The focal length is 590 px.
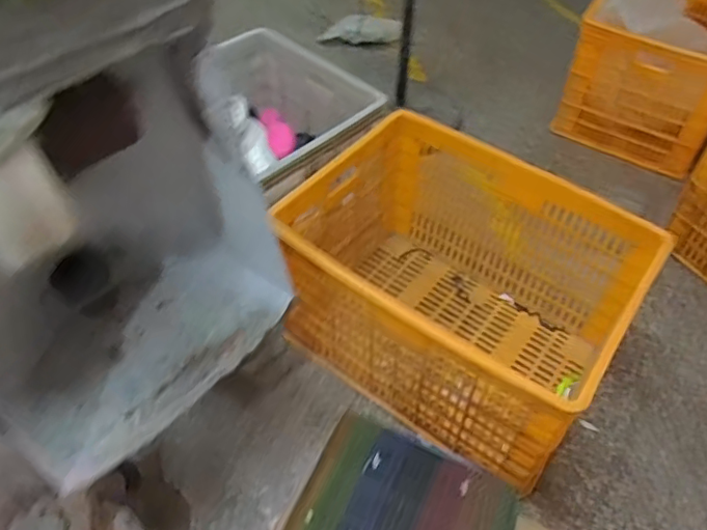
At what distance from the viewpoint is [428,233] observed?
1552 millimetres

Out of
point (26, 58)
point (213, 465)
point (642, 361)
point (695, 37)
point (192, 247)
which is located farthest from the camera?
point (695, 37)

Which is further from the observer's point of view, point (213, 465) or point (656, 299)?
point (656, 299)

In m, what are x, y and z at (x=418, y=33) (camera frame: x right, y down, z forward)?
(0.246, -0.869, 2.145)

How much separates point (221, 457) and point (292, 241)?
490mm

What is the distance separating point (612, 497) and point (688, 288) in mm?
643

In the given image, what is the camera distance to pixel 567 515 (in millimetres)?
1160

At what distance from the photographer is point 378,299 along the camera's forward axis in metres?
1.015

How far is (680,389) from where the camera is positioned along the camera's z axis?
1.356 metres

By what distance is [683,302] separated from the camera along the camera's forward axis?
1505 mm

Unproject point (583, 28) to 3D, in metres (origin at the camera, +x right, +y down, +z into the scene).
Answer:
(0.674, -0.692, 1.642)

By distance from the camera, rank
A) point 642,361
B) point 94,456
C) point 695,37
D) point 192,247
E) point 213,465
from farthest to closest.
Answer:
1. point 695,37
2. point 642,361
3. point 213,465
4. point 192,247
5. point 94,456

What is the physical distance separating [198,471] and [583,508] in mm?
772

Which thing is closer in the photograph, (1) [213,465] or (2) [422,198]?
(1) [213,465]

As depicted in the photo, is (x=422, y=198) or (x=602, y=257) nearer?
(x=602, y=257)

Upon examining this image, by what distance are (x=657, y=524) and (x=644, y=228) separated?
1.933 ft

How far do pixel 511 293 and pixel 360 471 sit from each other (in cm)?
85.7

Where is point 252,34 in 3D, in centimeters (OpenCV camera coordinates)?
(-25.7, -59.3, 149.6)

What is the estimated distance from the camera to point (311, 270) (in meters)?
1.109

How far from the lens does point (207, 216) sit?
38.50 inches

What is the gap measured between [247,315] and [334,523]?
1.178 feet

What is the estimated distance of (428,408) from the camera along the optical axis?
1.165m

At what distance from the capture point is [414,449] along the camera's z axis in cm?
75.8
